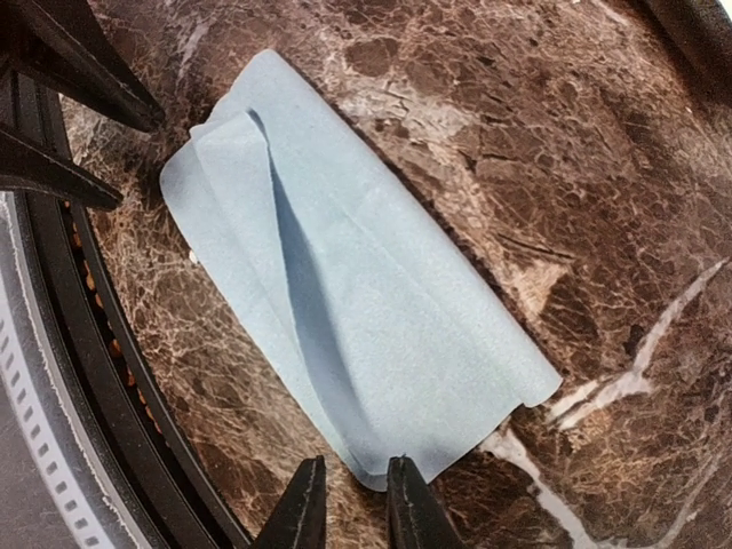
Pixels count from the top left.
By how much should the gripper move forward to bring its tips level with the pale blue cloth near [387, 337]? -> around 3cm
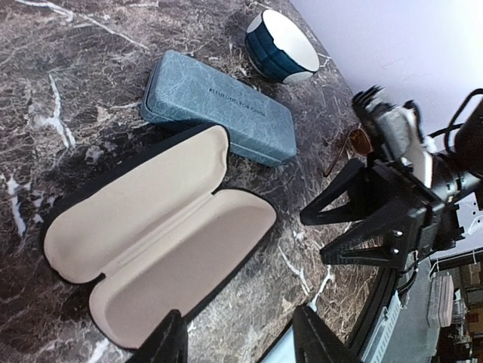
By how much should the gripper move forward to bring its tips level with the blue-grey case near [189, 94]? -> around 15cm
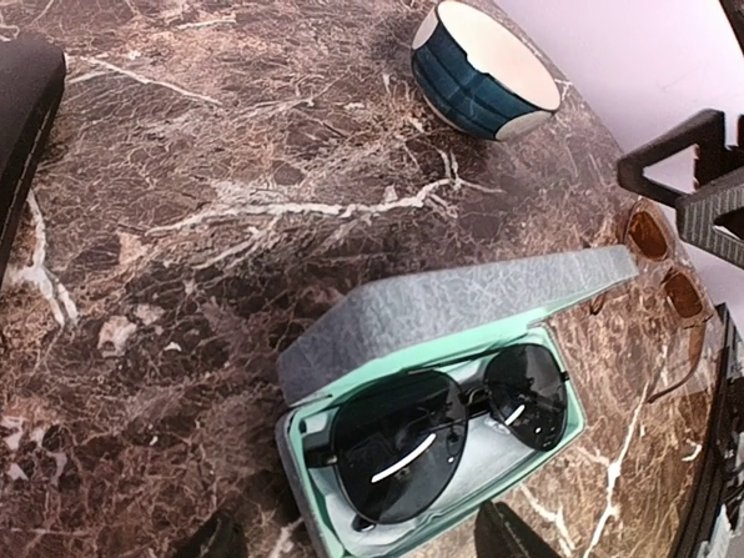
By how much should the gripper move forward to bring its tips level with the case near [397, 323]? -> around 2cm
